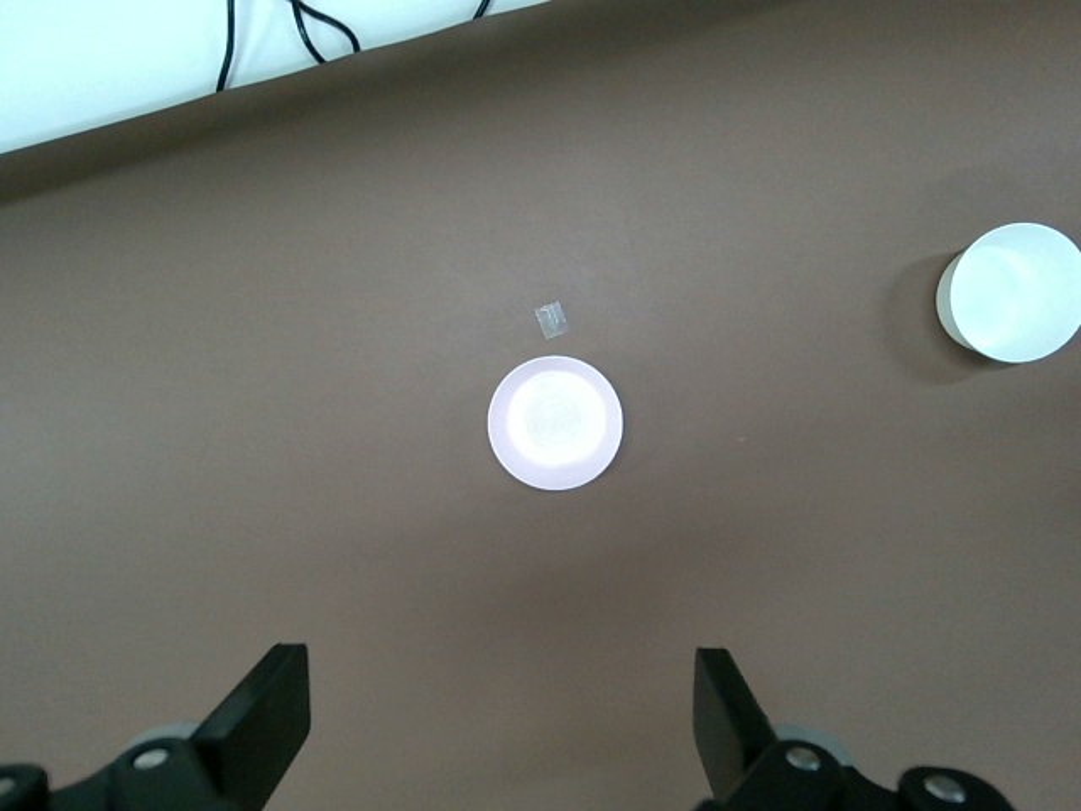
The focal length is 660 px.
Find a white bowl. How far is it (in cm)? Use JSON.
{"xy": [1007, 299], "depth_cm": 59.2}
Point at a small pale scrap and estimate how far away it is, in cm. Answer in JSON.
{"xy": [553, 321], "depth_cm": 61.5}
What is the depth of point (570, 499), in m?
0.625
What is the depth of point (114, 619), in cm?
64.8
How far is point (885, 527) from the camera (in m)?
0.617
